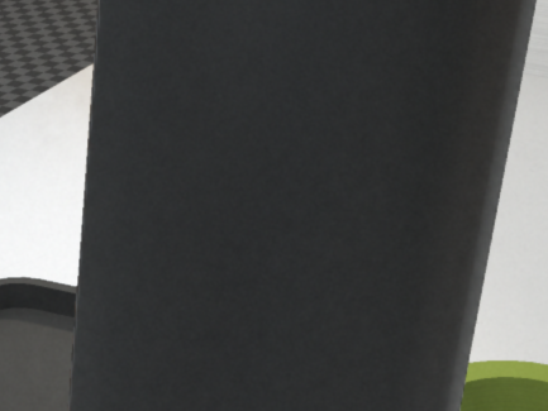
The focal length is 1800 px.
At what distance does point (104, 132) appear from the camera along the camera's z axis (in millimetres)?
270

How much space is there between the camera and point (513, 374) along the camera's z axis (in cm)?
79.0

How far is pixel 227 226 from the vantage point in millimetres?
258

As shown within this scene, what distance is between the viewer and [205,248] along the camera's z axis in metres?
0.260

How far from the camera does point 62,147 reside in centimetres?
108.3

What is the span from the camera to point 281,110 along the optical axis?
24.9cm

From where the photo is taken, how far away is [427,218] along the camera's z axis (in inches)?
10.32

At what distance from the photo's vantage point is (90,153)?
27.5 centimetres

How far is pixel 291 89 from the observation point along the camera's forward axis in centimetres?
24.7
